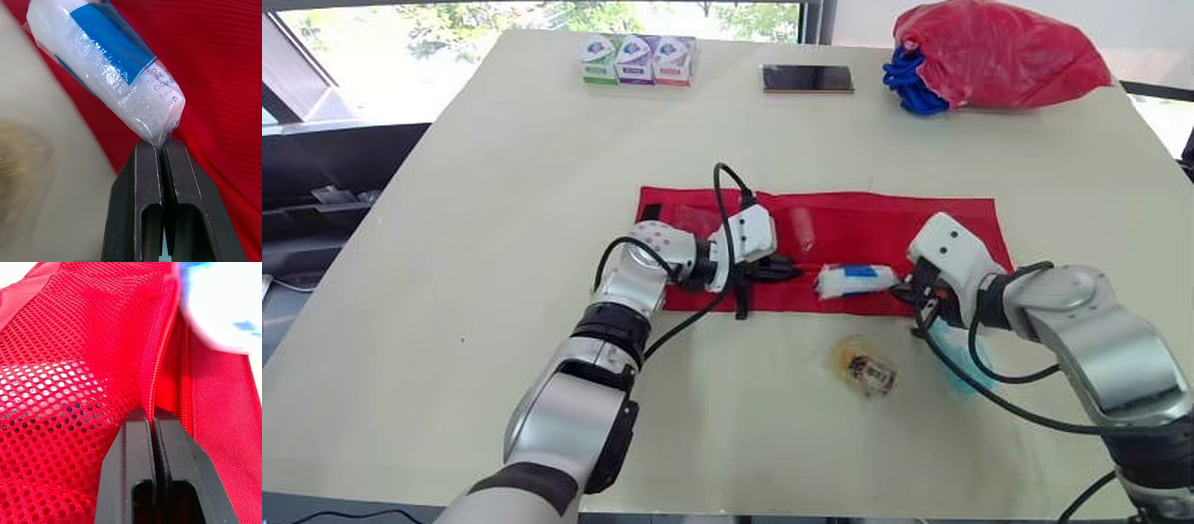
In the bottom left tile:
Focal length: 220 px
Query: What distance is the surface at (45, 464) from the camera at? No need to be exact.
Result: I'd say 0.09 m.
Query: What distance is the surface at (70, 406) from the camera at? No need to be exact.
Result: I'd say 0.10 m.
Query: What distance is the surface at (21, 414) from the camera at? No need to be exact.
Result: I'd say 0.09 m.
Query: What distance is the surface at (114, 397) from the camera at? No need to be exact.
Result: I'd say 0.10 m.
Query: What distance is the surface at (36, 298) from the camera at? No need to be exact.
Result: I'd say 0.15 m.
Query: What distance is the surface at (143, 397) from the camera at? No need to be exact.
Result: I'd say 0.09 m.
